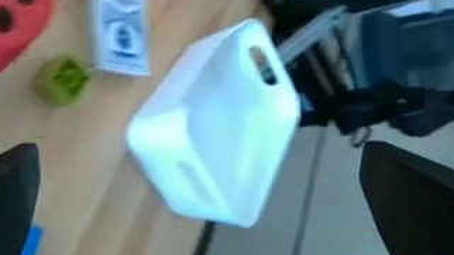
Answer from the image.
1. If air were blown at the green die @ <64, 76> from the photo's middle outward, which way would the green die @ <64, 76> be pushed, left or right?
left
2. If this photo were rotated 90 degrees clockwise, would the green die @ <64, 76> end up nearer the top or bottom?
top
